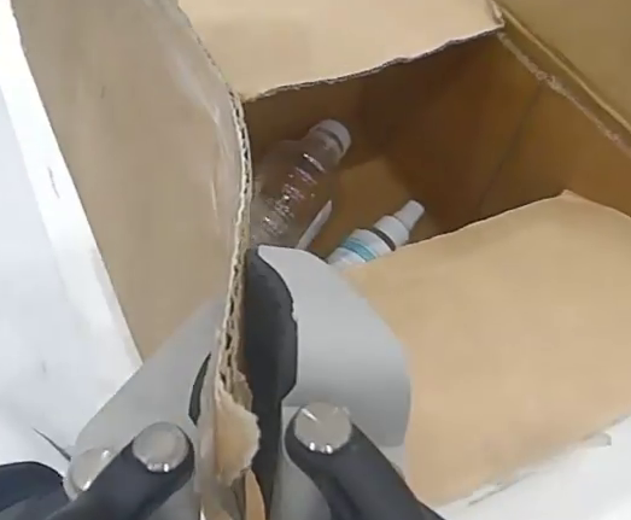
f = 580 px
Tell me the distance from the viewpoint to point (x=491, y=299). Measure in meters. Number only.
0.249
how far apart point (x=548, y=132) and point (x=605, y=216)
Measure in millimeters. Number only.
57
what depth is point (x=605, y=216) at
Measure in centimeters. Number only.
28.7
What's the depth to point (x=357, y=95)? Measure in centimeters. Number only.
39.2
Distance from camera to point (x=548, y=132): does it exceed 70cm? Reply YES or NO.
NO.
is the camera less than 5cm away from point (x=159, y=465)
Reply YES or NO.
NO.
